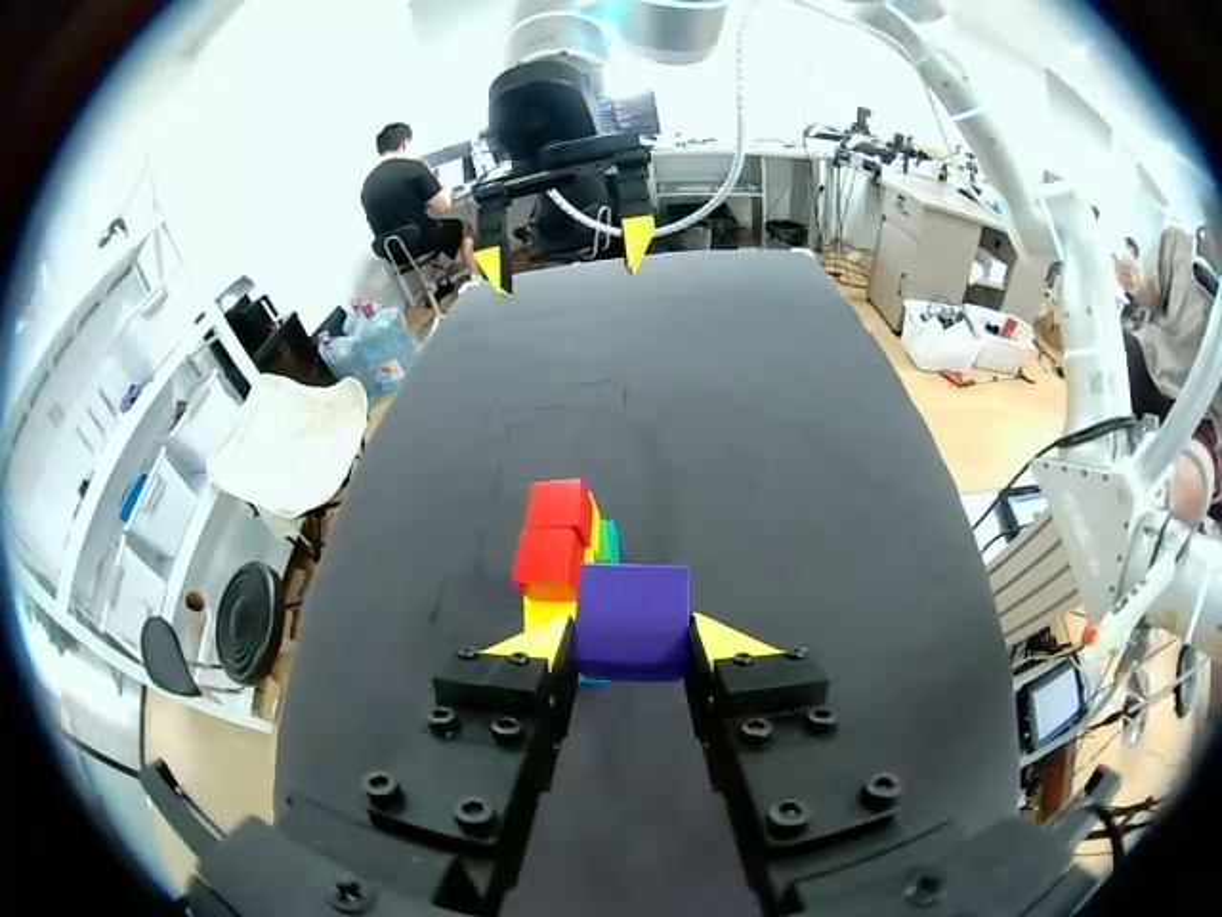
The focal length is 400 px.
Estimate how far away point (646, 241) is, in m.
0.234
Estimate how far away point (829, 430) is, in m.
0.373
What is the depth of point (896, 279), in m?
1.499
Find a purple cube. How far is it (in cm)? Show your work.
Location: (631, 616)
Opposite edges: (575, 622), (690, 622)
Size in the image = 690 − 575 = 115 px
Actual size ≈ 3.1 cm
Distance from the camera = focal length × actual size ÷ size in the image = 400 × 3.1 ÷ 115 = 10.8 cm
